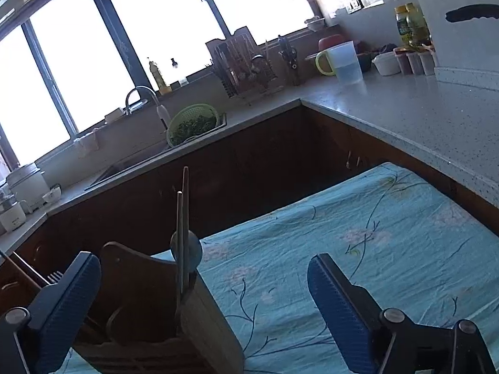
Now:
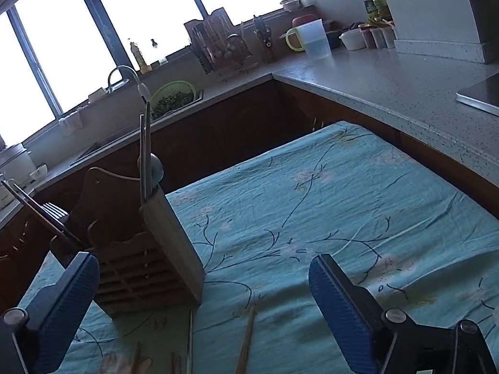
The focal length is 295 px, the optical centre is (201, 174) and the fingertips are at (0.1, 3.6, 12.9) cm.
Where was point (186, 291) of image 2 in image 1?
out of view
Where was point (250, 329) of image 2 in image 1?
out of view
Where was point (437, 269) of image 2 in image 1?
out of view
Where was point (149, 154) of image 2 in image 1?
[187, 231]
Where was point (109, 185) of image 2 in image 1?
[133, 267]
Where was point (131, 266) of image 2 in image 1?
[161, 365]
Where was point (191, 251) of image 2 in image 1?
[230, 338]
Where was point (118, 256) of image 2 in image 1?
[145, 356]
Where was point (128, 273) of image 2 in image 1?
[156, 370]
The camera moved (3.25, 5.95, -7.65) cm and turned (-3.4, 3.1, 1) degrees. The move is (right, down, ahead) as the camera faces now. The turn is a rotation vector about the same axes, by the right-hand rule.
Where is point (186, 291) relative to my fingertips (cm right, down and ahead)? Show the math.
In image 1: out of view, so can't triangulate
Estimated depth ~ 32.0 cm
Right of the camera ~ -1.7 cm
Down from the camera ~ 13.5 cm
From the fingertips = (right, down, depth) - fingertips = (-1.7, 13.5, 32.0) - (0.1, 3.6, 12.9) = (-1.8, 9.9, 19.1) cm
Between the fingers? no
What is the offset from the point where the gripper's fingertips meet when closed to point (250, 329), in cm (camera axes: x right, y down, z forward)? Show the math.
In image 1: out of view, so can't triangulate
Estimated depth ~ 26.0 cm
Right of the camera ~ 4.9 cm
Down from the camera ~ 15.4 cm
From the fingertips = (right, down, depth) - fingertips = (4.9, 15.4, 26.0) - (0.1, 3.6, 12.9) = (4.8, 11.8, 13.1) cm
Between the fingers? no
